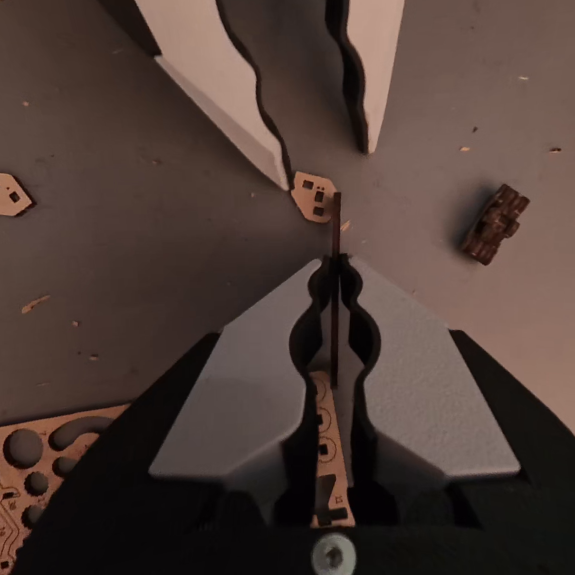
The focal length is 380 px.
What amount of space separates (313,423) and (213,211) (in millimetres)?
115

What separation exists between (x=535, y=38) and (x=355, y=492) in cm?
20.6

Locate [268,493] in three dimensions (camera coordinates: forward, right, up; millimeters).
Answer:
(72, -3, -38)

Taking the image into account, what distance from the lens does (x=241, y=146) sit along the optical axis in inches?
5.48

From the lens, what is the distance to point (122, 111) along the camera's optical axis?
17.4 centimetres

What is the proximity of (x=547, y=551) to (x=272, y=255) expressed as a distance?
0.13 metres

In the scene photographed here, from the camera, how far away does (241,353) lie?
0.301ft

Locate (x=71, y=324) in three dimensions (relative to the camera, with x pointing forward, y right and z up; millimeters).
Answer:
(175, -89, -16)

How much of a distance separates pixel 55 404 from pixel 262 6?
0.19 m

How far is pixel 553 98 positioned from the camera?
0.15m

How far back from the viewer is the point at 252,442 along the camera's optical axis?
0.07 meters

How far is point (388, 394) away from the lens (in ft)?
0.25

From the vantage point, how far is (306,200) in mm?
161

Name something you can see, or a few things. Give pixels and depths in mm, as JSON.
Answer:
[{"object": "thin wooden strip", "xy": [336, 231], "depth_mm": 154}]

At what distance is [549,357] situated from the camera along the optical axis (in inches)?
5.78
